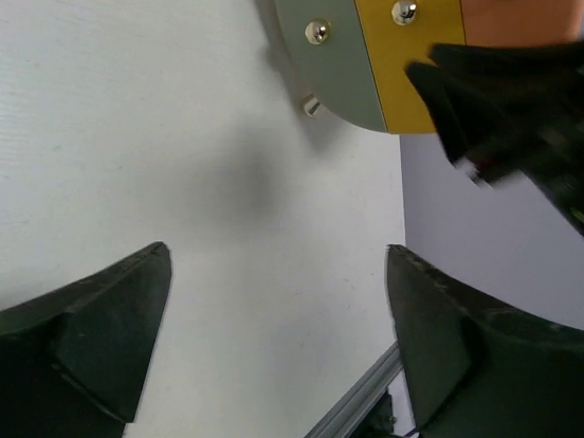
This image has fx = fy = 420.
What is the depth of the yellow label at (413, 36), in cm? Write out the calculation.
Actual size ≈ 7.6 cm
Edge pixels: (367, 43), (463, 30)
Size in the image = √((463 − 367)² + (43 − 30)²) = 97 px
Depth = focal length × actual size ÷ size in the image = 420 × 7.6 ÷ 97 = 32.9 cm
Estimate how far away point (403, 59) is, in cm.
34.6
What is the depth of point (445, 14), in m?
0.314
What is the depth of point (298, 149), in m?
0.440
